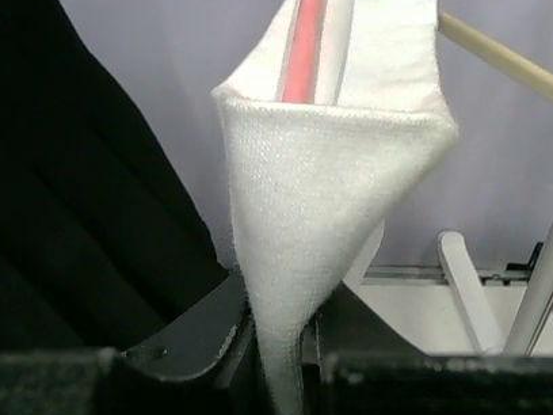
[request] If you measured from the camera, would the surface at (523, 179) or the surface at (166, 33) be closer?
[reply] the surface at (166, 33)
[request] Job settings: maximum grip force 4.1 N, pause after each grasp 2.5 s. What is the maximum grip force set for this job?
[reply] The maximum grip force is 4.1 N.
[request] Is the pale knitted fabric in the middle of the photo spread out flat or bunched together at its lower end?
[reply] Bunched together
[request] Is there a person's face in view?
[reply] No
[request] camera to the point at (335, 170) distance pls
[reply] approximately 89 millimetres
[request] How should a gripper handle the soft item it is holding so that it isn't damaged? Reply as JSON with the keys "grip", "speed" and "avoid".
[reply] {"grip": "firm enough not to slip, but gentle", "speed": "slow", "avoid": "snagging or overstretching the fabric"}
